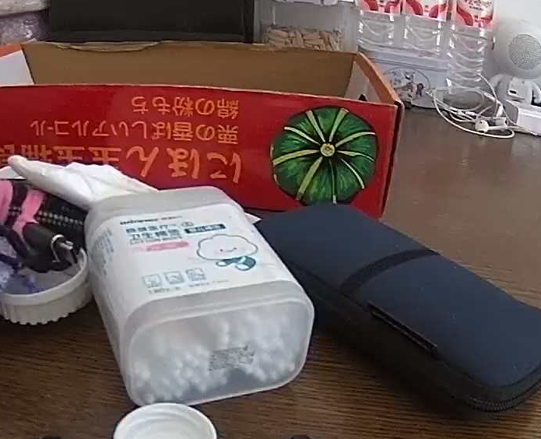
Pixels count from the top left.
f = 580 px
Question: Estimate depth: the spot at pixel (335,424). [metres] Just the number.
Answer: 0.184

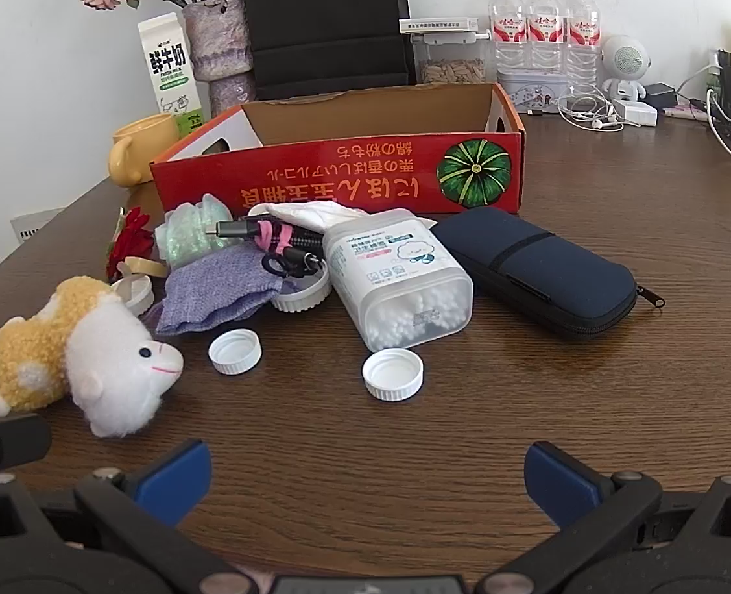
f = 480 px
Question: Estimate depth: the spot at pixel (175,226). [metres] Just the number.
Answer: 0.326

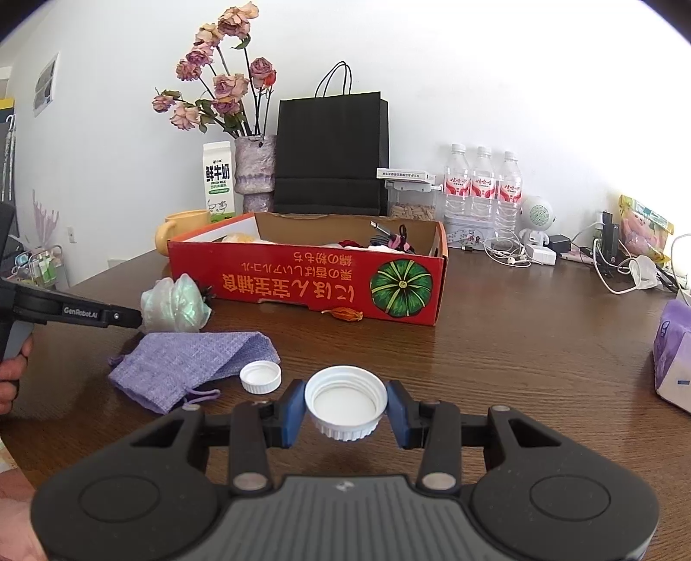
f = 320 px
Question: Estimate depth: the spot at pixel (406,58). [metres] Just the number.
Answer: 0.592

